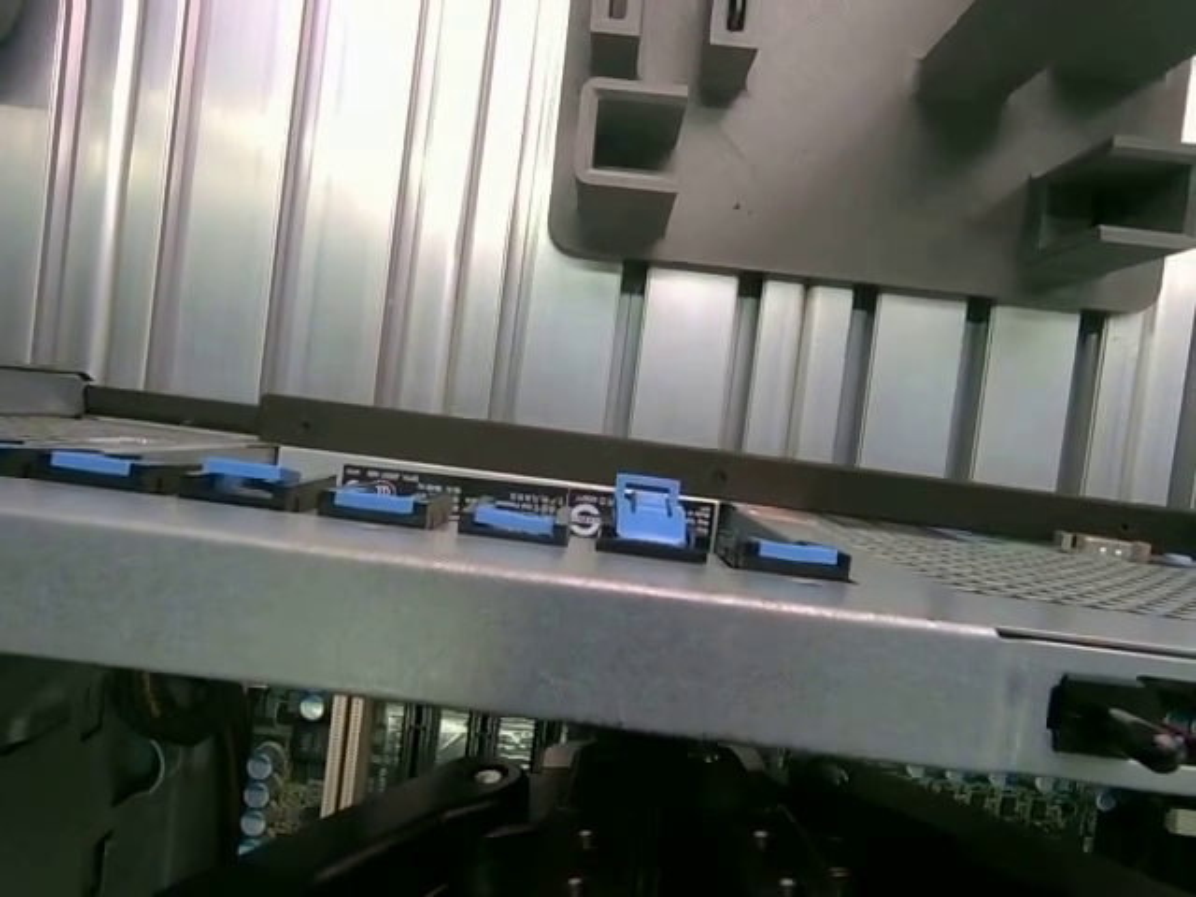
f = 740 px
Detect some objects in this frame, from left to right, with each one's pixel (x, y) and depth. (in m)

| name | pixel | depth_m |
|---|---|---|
| blue plastic latch | [68, 460] | 0.104 |
| black plastic part | [144, 477] | 0.104 |
| black plastic part | [197, 486] | 0.104 |
| blue plastic latch | [238, 469] | 0.106 |
| black plastic part | [294, 421] | 0.236 |
| blue plastic latch | [352, 498] | 0.105 |
| black plastic part | [432, 512] | 0.108 |
| blue plastic latch | [490, 514] | 0.106 |
| black plastic part | [559, 535] | 0.104 |
| black plastic part | [608, 541] | 0.104 |
| black plastic part | [615, 25] | 0.218 |
| black plastic part | [628, 131] | 0.219 |
| blue plastic latch | [647, 509] | 0.117 |
| black plastic part | [729, 51] | 0.221 |
| blue plastic latch | [800, 554] | 0.105 |
| gray plastic panel | [808, 146] | 0.244 |
| metal server chassis | [894, 664] | 0.083 |
| black plastic part | [1090, 718] | 0.084 |
| black plastic part | [1122, 202] | 0.226 |

